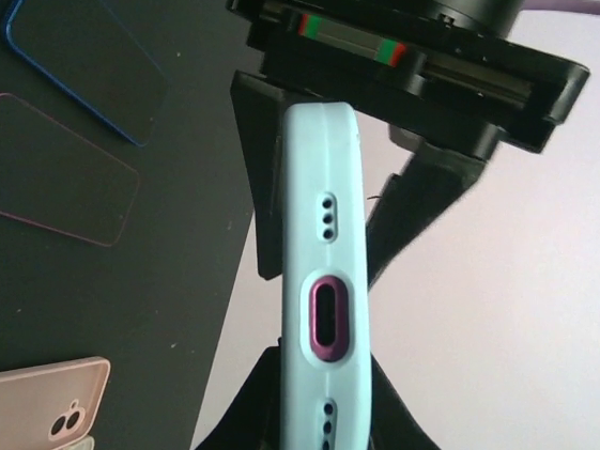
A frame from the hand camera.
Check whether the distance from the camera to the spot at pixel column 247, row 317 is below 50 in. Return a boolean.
True
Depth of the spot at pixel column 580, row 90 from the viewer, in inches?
3.8
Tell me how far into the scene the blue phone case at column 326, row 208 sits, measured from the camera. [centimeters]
6.3
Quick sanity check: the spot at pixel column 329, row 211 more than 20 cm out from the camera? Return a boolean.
False
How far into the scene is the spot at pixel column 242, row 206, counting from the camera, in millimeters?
629
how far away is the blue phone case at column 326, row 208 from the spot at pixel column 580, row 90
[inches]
3.0
